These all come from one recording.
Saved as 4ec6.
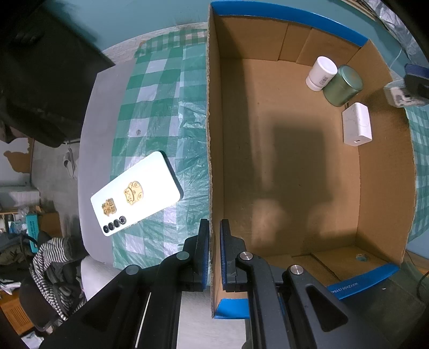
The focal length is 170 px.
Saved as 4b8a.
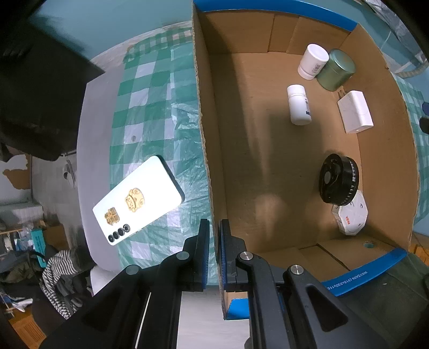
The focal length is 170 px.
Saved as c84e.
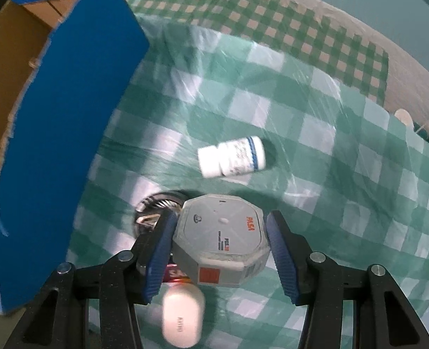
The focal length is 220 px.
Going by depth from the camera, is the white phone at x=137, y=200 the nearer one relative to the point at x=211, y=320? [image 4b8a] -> Yes
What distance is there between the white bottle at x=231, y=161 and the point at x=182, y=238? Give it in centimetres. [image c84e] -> 7.5 centimeters
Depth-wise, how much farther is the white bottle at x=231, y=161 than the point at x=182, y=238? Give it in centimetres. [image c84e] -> 5.3 centimeters
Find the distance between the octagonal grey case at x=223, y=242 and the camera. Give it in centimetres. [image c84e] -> 10.8 centimeters
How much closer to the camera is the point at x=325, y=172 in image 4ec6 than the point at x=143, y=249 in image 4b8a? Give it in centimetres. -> 2.9 centimeters
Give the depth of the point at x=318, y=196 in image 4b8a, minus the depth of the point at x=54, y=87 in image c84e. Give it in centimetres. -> 7.7 centimeters
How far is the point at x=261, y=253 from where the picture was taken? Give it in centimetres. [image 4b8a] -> 19.3 centimeters
